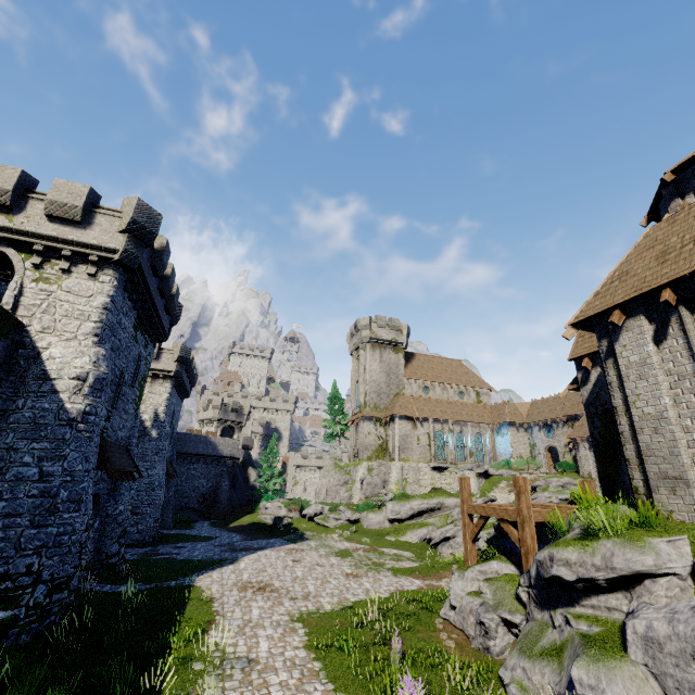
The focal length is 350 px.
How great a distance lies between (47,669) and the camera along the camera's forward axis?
8.41 metres

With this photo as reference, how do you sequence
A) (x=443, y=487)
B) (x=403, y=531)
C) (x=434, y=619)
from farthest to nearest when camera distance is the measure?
1. (x=443, y=487)
2. (x=403, y=531)
3. (x=434, y=619)

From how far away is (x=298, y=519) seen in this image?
36469mm

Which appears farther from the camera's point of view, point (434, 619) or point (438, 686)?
point (434, 619)

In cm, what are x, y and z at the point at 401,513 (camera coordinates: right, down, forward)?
(478, 1472, 3089)

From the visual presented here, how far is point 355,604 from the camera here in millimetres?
14141

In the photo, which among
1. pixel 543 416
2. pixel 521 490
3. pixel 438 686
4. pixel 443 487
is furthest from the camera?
pixel 543 416

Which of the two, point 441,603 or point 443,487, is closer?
point 441,603

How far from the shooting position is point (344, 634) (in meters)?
10.5

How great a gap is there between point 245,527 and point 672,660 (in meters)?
37.6

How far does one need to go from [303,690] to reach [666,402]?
1160 cm

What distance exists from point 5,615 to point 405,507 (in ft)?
86.7

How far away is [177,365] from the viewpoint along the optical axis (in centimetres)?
3341

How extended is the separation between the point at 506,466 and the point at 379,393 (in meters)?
18.5

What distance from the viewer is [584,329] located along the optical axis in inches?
476

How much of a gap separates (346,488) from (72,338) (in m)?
36.6

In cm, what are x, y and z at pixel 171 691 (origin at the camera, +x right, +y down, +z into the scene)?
(-411, 800, 809)

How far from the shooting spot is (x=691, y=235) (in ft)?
32.0

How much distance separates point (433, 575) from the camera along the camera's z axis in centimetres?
1888

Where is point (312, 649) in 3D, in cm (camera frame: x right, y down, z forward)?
(-104, 889, 1022)

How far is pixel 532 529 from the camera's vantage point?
36.0 ft

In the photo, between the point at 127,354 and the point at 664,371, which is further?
the point at 127,354

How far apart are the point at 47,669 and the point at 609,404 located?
62.5 ft
